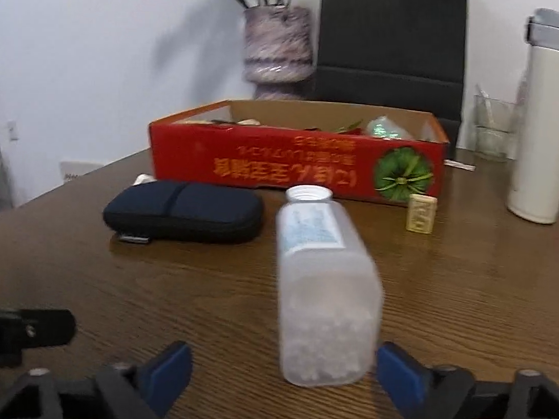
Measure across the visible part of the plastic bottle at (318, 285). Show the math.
Physical span: about 4.3 cm
Opposite edges: (277, 287), (381, 283)
Apparent span = sqrt((381 - 277)^2 + (287 - 283)^2) = 104 px
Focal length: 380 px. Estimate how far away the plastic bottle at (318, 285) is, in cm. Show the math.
Depth = focal length * physical span / apparent span = 380 * 4.3 / 104 = 15.7 cm
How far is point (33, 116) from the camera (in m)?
1.151
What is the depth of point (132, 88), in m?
0.909
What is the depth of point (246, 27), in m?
0.601
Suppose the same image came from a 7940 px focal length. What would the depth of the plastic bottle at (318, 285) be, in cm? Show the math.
Depth = focal length * physical span / apparent span = 7940 * 4.3 / 104 = 328.3 cm
